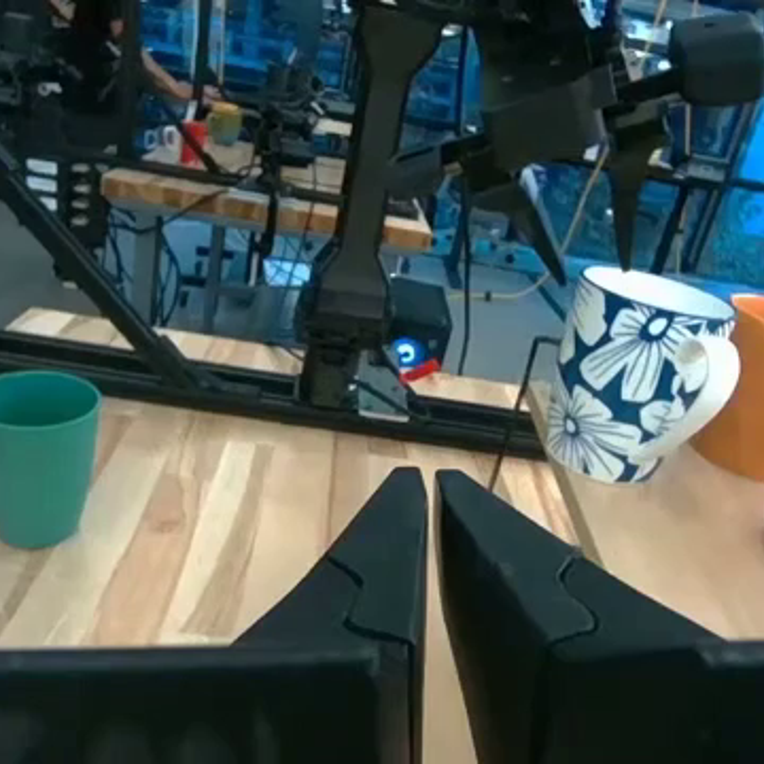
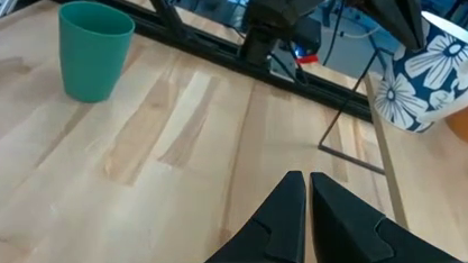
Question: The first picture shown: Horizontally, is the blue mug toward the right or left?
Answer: right

